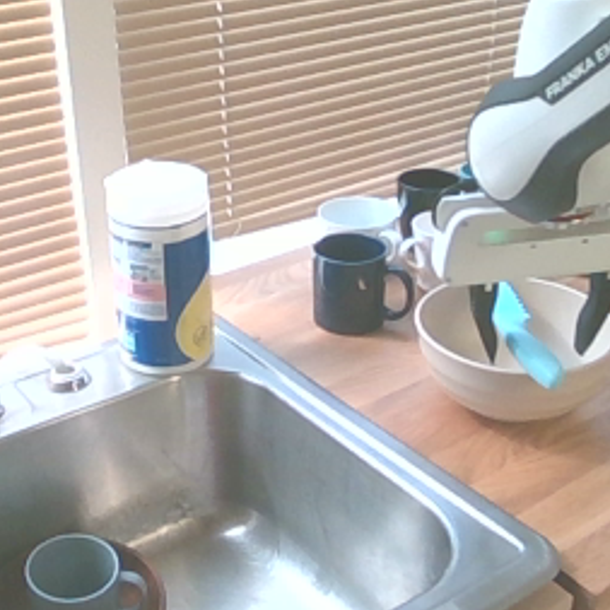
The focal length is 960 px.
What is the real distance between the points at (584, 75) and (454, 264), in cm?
27.9
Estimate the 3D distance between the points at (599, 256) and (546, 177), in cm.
24.3
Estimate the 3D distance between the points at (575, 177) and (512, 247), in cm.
20.3
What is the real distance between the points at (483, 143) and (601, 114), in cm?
10.0
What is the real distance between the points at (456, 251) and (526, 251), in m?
0.060
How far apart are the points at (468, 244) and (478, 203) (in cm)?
3.5
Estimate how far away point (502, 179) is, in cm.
64.1
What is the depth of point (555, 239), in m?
0.809
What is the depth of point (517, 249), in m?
0.812
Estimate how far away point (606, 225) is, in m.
0.806
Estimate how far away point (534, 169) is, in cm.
61.9
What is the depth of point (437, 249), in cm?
82.3
